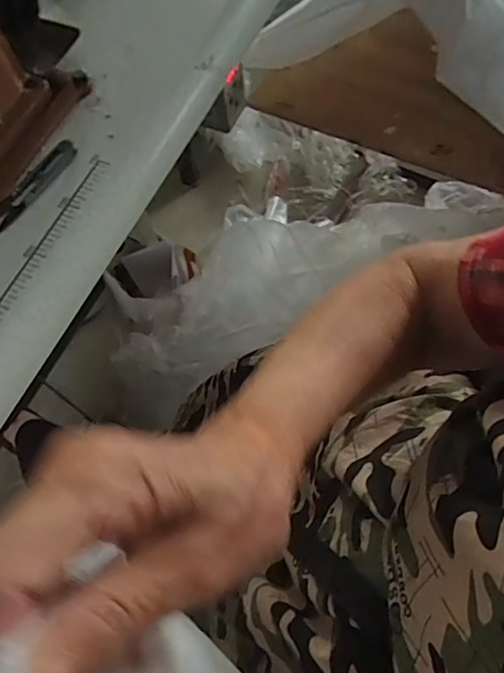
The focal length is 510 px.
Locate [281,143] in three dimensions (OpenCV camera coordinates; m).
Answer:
(0.076, -0.480, 1.350)

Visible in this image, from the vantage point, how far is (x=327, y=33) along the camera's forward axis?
75.0 cm

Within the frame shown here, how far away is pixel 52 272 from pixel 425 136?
523 mm

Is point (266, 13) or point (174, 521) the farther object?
point (266, 13)

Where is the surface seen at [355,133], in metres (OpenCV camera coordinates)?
(0.143, -0.274, 0.734)

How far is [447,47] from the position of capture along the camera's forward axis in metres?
0.775

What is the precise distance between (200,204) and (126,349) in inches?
26.42

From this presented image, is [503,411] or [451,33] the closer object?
[503,411]

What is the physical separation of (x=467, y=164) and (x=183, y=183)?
87.5 centimetres

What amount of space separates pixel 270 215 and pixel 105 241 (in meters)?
0.703

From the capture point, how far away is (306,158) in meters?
1.364

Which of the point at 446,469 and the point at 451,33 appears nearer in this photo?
the point at 446,469

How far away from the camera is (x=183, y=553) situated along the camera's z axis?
0.482 feet

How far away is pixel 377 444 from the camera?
1.356ft

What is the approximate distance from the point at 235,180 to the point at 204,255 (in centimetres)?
28.2

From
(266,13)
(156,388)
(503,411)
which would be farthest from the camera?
(156,388)

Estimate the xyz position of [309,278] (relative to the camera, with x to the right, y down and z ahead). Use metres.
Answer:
(0.095, -0.092, 0.856)

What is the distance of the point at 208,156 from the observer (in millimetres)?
1397

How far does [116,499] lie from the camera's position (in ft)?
0.453

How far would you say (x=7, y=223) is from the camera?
431mm

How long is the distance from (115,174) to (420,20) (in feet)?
1.765

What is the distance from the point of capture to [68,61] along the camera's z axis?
0.526m

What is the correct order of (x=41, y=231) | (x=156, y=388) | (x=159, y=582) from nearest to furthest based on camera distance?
(x=159, y=582), (x=41, y=231), (x=156, y=388)
